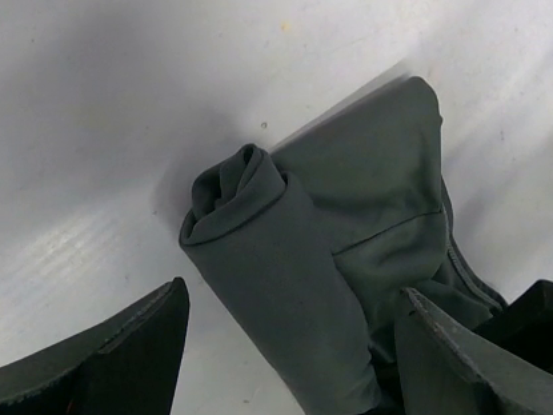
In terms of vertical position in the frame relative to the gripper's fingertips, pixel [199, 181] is further up.
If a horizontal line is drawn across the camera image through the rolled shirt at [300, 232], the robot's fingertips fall below it.
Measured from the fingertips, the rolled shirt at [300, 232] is 7.0 cm away.
